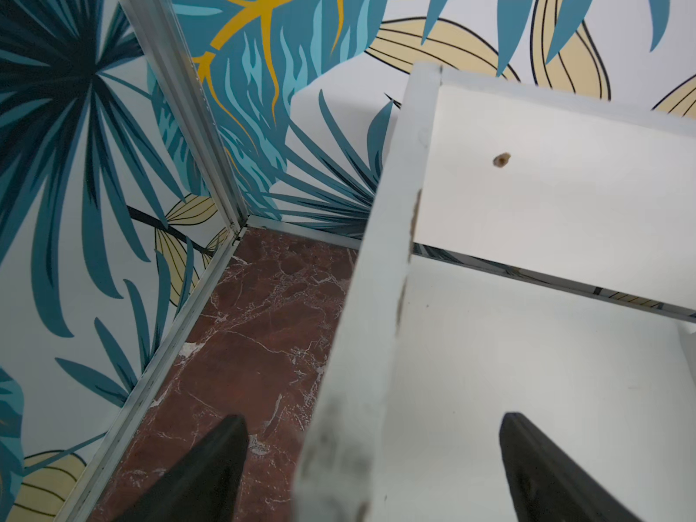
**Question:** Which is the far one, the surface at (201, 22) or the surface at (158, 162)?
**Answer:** The surface at (158, 162).

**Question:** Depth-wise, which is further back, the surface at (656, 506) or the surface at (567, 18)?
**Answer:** The surface at (567, 18).

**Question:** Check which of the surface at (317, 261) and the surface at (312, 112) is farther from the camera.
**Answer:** The surface at (317, 261).

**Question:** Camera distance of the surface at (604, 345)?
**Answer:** 16.6 cm.

